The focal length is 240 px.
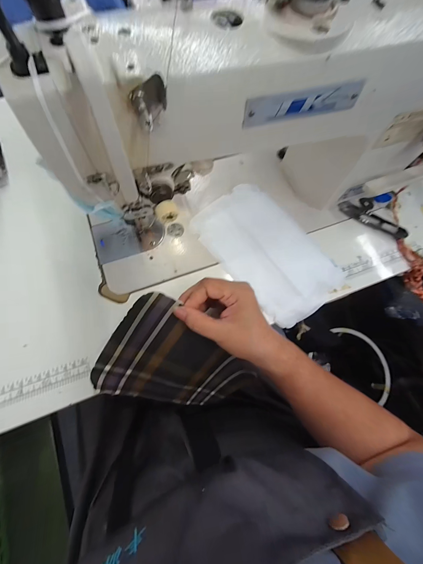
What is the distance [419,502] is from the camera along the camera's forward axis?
0.17 metres

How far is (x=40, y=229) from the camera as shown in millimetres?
346

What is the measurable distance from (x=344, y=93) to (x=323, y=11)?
55 millimetres

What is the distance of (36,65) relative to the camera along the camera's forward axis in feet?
0.44

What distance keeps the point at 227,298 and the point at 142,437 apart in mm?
274

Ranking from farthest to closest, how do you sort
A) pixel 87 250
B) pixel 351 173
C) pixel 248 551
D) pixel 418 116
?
pixel 87 250 → pixel 351 173 → pixel 418 116 → pixel 248 551

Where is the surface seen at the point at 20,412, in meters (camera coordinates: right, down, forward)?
(-0.216, 0.147, 0.268)

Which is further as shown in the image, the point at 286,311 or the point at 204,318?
the point at 286,311

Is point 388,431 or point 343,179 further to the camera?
point 343,179

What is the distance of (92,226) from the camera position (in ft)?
1.15

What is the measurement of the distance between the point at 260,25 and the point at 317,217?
0.26 meters

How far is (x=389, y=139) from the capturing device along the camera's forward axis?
0.882 ft

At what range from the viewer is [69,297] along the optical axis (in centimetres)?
31.2

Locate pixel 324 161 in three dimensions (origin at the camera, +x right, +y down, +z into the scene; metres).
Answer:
(0.159, -0.169, 0.332)

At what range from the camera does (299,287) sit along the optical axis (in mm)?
335

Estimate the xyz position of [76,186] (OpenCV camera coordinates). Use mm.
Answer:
(-113, -80, 198)

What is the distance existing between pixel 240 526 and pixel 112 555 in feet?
0.36

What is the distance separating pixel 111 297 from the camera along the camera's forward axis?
0.32m

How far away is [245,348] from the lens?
0.835ft

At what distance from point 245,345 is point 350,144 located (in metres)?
0.28

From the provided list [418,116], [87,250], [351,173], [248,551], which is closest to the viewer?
[248,551]

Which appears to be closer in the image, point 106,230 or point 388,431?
point 388,431

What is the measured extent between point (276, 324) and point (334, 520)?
0.614 feet
